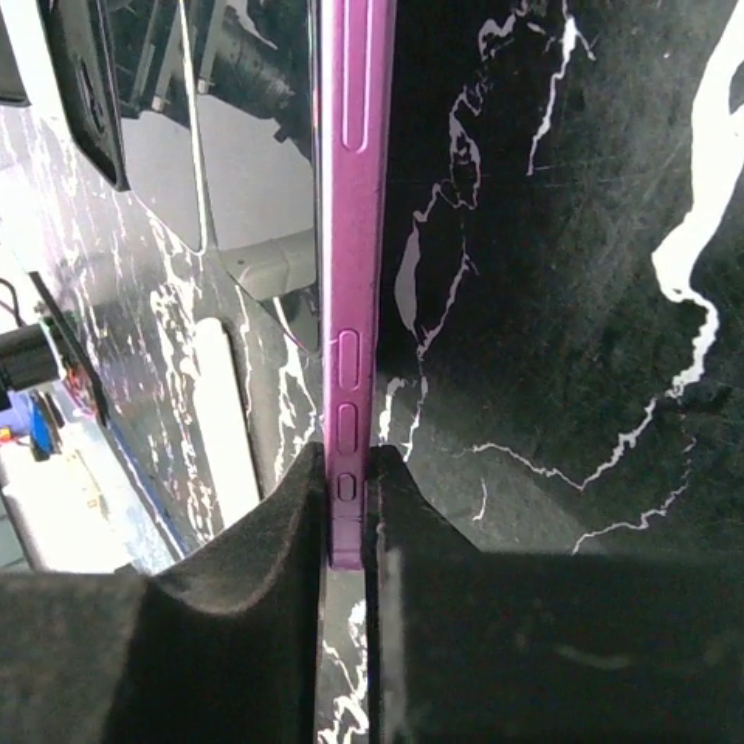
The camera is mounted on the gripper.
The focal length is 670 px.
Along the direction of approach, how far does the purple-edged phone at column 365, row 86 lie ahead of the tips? about 7 mm
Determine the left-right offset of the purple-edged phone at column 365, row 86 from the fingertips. 5 mm right
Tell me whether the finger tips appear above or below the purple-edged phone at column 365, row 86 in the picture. below
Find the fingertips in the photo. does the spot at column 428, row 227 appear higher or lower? higher
